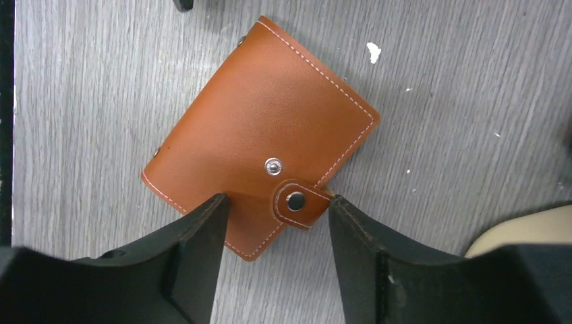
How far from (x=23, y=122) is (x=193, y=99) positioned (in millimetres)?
100

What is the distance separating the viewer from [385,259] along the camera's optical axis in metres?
0.067

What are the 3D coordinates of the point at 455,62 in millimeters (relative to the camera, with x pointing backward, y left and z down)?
(-151, -91, -54)

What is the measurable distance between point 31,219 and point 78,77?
9.3cm

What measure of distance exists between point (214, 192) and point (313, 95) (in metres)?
0.068

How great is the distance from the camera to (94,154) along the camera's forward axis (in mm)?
167

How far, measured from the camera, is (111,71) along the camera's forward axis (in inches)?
6.21

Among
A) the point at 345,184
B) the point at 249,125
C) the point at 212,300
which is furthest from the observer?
the point at 345,184

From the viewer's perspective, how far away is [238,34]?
5.99 inches

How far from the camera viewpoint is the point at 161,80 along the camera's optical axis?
158mm

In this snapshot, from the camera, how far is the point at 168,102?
16.0 cm

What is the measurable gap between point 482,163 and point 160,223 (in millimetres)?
189

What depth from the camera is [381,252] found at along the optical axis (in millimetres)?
74

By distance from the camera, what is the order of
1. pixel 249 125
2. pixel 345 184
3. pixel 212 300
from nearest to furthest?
pixel 212 300 < pixel 249 125 < pixel 345 184

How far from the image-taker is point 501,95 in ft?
0.504

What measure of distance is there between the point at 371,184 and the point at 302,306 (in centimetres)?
8.7

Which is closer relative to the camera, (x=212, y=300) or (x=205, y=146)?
(x=212, y=300)

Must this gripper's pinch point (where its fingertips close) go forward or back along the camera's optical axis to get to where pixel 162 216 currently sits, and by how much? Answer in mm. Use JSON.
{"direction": "forward", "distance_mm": 24}

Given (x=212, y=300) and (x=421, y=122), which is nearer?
(x=212, y=300)

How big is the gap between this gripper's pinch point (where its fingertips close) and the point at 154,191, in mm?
64

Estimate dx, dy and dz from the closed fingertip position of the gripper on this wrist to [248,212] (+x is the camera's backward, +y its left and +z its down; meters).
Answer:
(-0.001, 0.014, 0.006)

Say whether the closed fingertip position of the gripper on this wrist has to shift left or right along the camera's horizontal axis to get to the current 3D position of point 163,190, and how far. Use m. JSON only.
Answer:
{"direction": "left", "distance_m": 0.059}

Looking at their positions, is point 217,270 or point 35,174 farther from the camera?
point 35,174

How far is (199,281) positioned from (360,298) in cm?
5.0

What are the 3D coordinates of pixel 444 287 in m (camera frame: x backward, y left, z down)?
(-0.046, -0.026, 0.020)

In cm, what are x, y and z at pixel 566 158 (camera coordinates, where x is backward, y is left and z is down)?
(-15.9, -15.6, -0.4)

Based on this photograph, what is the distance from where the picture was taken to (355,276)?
3.57 inches
